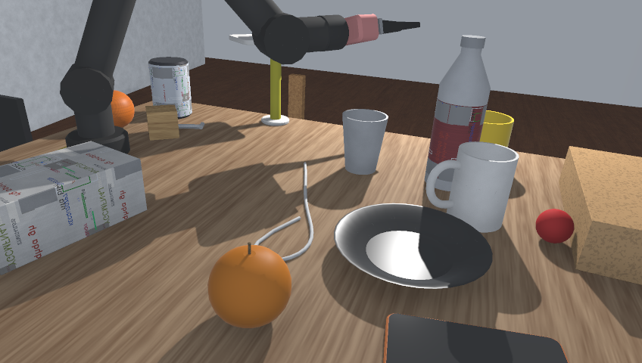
**distance from camera to the bottle at <459, 108>?**
58.4 centimetres

**How far back from the lens is the plate at <412, 246>?**
48.9 centimetres

**please estimate depth for the ball at <554, 226>**
49.6 centimetres

**Which of the two, the point at <628, 258> or the point at <105, 24>, is further from the camera?**
the point at <105, 24>

**Tell me the distance from the viewpoint to the point at <219, 262>.**
35.6 centimetres

